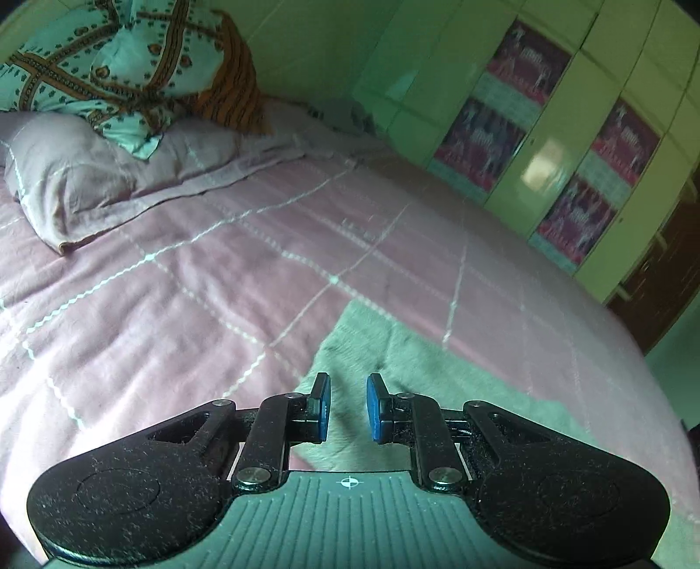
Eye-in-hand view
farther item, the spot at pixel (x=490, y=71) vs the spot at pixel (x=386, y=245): The spot at pixel (x=490, y=71).
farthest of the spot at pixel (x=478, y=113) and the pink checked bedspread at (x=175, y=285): The spot at pixel (x=478, y=113).
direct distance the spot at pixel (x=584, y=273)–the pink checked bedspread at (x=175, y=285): 2211 millimeters.
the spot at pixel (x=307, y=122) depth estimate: 783 millimeters.
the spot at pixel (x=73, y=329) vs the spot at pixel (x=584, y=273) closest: The spot at pixel (x=73, y=329).
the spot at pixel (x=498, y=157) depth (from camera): 1586 millimeters.
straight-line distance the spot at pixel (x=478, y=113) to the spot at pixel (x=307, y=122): 1239 millimeters.
